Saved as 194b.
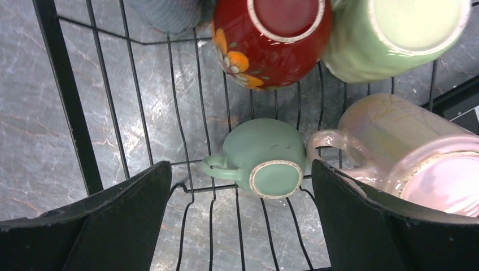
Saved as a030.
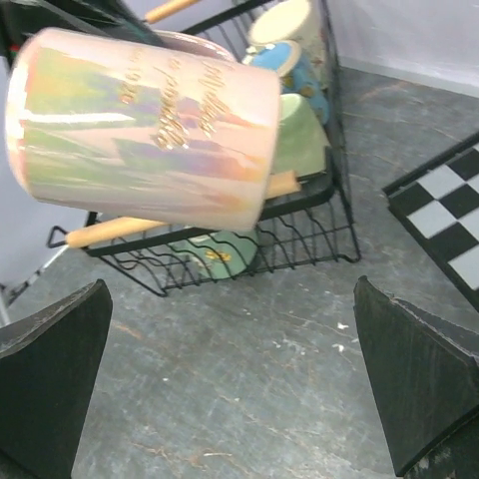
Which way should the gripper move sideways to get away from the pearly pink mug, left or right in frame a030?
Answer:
Right
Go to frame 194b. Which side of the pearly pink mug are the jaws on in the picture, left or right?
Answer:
Left
